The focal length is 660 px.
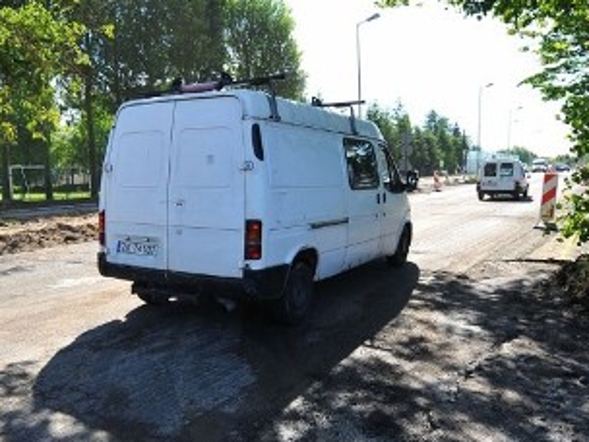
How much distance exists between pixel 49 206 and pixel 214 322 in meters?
26.8

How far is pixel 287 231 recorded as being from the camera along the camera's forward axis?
6.48 metres

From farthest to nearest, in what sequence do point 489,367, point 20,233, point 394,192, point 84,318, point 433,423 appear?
point 20,233
point 394,192
point 84,318
point 489,367
point 433,423

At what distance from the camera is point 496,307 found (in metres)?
7.97

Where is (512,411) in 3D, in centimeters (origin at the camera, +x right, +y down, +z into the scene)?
(142, 128, 465)

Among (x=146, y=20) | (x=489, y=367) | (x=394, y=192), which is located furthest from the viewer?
(x=146, y=20)

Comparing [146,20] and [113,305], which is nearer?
[113,305]

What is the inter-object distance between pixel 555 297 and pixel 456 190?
39.2m

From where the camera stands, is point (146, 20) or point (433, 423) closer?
point (433, 423)

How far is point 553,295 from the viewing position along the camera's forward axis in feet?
28.1

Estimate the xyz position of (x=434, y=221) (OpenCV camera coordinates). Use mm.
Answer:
(3960, 58, 20185)

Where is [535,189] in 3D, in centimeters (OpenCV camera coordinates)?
(1606, -209, 4853)

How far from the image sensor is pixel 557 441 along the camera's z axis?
165 inches

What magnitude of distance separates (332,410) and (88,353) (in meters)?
2.33

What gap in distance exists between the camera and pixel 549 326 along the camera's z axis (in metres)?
6.99

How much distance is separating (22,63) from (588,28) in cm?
1253

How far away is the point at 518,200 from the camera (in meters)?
32.7

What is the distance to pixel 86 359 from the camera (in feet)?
17.8

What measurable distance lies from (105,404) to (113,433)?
52 centimetres

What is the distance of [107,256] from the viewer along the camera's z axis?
6833 mm

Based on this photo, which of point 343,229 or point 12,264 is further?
point 12,264

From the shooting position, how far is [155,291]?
6.60 metres

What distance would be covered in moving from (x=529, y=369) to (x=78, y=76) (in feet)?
66.4
